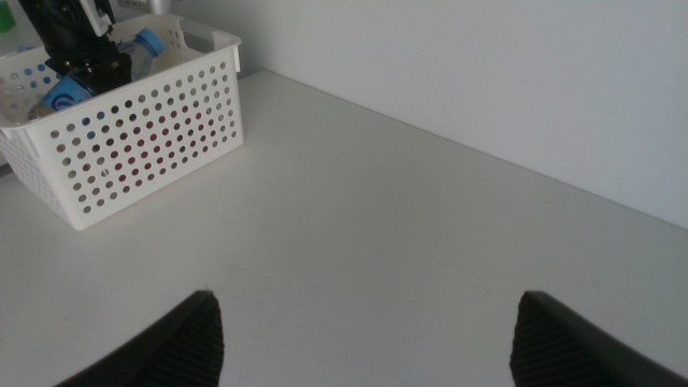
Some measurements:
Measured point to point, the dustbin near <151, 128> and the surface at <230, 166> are 123 mm apart.
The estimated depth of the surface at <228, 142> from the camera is 661 mm.
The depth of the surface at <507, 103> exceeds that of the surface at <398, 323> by 163 mm.
